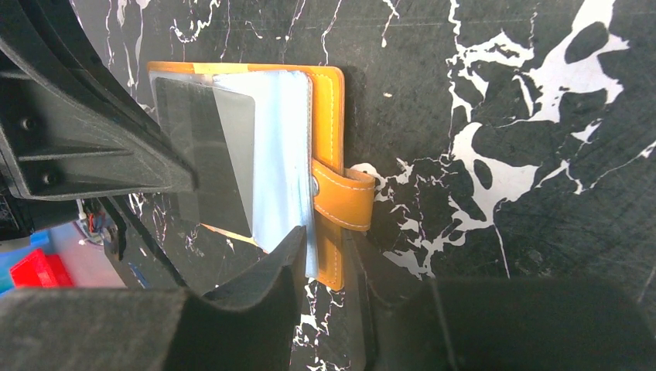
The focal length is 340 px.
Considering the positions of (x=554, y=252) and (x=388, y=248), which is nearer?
(x=554, y=252)

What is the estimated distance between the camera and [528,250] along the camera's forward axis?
106mm

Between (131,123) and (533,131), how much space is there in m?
0.179

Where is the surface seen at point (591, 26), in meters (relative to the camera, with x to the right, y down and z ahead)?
(0.065, -0.040, 0.082)

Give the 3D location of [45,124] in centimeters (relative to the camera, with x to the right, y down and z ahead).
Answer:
(-14.1, -3.2, 16.6)

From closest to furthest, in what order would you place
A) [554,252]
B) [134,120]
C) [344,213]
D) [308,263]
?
[554,252], [344,213], [308,263], [134,120]

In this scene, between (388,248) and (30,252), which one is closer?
(388,248)

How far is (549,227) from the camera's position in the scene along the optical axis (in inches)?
3.95

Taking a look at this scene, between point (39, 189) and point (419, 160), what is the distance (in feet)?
0.623

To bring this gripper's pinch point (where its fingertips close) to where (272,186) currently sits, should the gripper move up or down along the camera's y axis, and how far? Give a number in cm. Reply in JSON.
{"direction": "up", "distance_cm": 2.0}

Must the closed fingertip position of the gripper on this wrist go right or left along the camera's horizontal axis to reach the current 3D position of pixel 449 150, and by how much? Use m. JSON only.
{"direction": "right", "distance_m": 0.043}

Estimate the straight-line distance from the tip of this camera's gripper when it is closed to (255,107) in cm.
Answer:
6.3

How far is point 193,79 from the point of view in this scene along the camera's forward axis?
0.603 ft

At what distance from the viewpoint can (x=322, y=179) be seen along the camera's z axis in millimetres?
134

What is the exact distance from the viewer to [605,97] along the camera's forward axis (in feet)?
0.275

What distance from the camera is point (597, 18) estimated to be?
8.0cm

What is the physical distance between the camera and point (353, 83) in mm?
129

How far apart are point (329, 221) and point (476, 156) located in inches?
2.50

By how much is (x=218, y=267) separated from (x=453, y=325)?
0.240 metres

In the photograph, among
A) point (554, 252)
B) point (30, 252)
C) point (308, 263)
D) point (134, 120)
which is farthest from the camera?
point (30, 252)

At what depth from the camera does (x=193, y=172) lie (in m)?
0.188

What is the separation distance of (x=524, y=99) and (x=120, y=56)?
0.901ft

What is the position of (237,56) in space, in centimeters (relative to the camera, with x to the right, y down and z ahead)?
(-4.5, -6.6, 16.6)

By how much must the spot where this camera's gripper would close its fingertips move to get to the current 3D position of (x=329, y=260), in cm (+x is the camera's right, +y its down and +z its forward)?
(0.2, 1.4, 0.3)

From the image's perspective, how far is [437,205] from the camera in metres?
0.122

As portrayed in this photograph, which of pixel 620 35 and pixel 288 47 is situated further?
pixel 288 47

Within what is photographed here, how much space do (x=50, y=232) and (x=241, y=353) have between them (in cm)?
84.7
